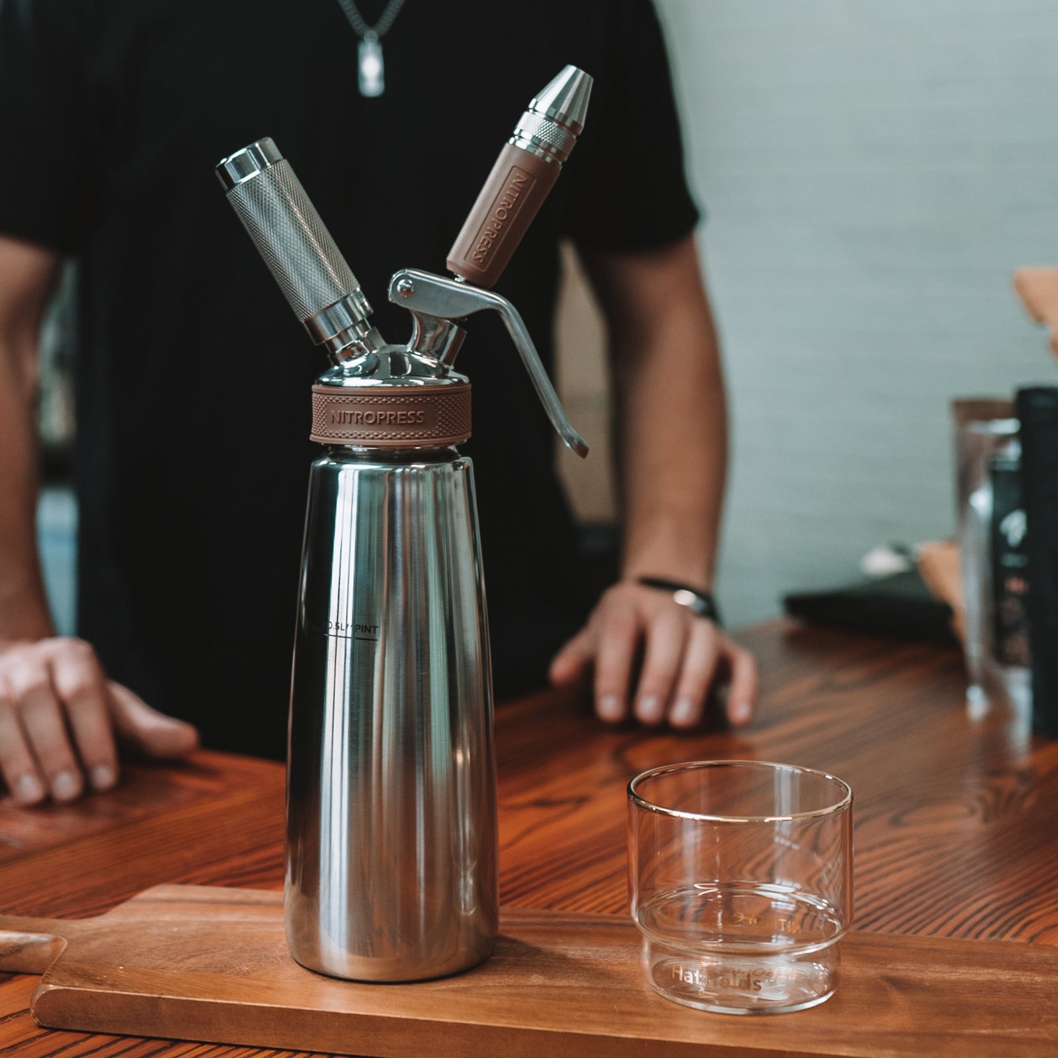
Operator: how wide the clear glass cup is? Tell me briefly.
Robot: Around 81 mm across.
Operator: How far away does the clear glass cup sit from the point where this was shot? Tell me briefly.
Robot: Roughly 748 mm.
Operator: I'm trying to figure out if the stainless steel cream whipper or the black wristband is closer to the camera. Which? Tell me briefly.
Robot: The closer one is the stainless steel cream whipper.
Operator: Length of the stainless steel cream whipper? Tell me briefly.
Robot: Around 333 mm, longest side.
